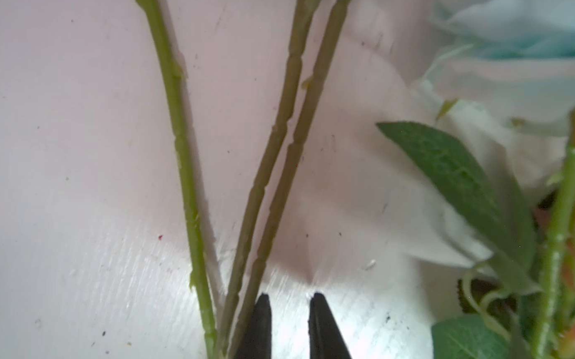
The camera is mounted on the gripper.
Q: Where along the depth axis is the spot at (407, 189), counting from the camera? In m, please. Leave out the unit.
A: 0.099
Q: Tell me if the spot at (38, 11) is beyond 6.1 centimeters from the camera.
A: Yes.
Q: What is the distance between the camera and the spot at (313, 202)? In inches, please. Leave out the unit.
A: 4.0
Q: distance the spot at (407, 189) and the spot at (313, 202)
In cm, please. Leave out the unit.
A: 3.3
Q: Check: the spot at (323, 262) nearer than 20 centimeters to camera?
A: Yes.
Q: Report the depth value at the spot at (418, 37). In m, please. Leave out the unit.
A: 0.088
